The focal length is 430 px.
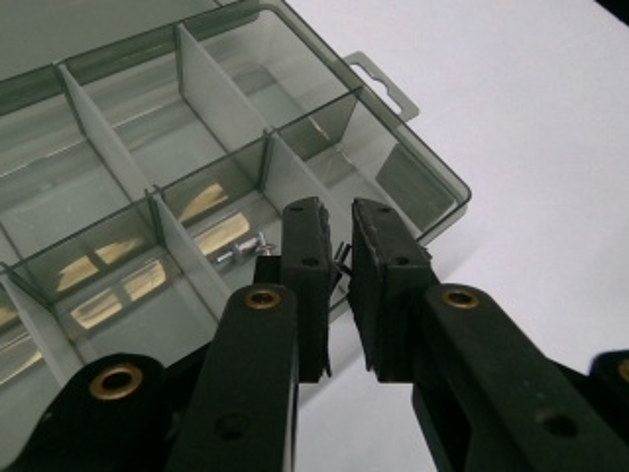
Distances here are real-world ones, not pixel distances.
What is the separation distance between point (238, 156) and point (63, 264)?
0.067m

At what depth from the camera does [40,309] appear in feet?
0.437

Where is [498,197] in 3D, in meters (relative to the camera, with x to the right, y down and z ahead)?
(0.095, -0.020, 0.221)

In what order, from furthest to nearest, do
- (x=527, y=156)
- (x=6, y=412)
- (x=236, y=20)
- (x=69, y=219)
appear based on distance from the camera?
1. (x=527, y=156)
2. (x=236, y=20)
3. (x=69, y=219)
4. (x=6, y=412)

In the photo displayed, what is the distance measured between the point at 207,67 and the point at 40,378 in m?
0.127

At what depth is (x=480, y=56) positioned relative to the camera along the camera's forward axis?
270 millimetres

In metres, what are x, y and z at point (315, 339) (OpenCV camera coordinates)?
(0.000, 0.020, 0.083)

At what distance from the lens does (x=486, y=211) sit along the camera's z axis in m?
0.215

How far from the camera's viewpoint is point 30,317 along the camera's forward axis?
113 mm

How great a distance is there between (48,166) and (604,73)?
1.111 feet

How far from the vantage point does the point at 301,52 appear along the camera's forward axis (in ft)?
0.624

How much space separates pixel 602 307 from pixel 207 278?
0.187 m

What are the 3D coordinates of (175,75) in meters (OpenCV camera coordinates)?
(-0.066, -0.076, 0.201)

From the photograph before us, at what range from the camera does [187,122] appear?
196 millimetres

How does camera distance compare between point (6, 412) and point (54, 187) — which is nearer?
point (6, 412)

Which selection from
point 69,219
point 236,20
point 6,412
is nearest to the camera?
point 6,412

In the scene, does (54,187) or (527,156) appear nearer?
(54,187)

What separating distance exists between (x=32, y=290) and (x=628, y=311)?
9.92 inches

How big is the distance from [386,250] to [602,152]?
239mm

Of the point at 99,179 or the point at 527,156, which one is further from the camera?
the point at 527,156

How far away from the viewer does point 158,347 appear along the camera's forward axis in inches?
6.01

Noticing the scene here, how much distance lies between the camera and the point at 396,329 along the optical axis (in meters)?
0.080

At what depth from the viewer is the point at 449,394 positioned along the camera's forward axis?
71mm
